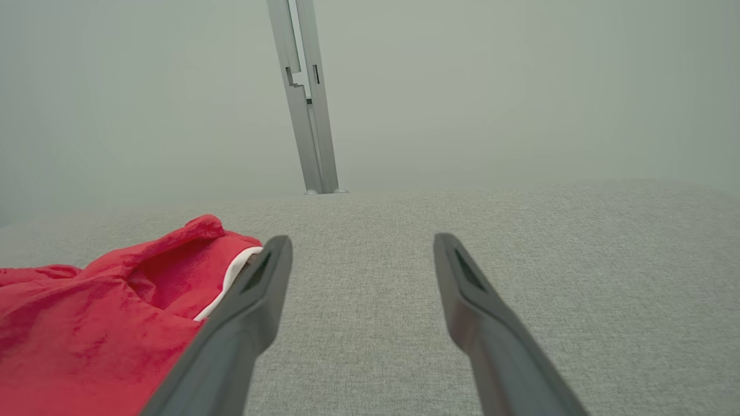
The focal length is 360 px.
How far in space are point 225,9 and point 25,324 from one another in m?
0.615

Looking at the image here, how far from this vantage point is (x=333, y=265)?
320 mm

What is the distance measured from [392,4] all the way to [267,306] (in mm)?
661

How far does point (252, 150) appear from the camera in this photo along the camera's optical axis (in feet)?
2.513

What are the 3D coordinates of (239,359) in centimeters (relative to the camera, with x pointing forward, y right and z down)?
(6.9, -2.6, 3.1)

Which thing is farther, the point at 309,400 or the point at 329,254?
the point at 329,254

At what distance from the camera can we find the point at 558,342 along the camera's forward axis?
233 millimetres

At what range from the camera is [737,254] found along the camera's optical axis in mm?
303

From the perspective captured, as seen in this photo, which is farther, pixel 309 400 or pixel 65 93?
pixel 65 93

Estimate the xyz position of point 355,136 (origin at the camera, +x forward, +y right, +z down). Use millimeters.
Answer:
(738, -30, -147)

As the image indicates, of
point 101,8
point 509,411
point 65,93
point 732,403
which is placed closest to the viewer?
point 509,411

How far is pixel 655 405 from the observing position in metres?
0.194

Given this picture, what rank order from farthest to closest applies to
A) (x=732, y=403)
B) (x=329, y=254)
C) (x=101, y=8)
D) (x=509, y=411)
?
(x=101, y=8), (x=329, y=254), (x=732, y=403), (x=509, y=411)

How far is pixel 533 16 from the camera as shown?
62.0 cm

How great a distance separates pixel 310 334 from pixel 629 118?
731mm

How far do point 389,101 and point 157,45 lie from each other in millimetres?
470

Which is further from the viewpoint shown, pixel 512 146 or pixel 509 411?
pixel 512 146

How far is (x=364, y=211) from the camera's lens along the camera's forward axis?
1.352 feet

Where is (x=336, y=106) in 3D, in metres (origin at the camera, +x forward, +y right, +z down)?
(0.712, -0.066, -0.201)

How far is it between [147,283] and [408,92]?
56.4 centimetres

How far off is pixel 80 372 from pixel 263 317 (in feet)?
0.760

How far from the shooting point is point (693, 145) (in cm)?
70.1

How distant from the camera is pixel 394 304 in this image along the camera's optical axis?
0.271 metres
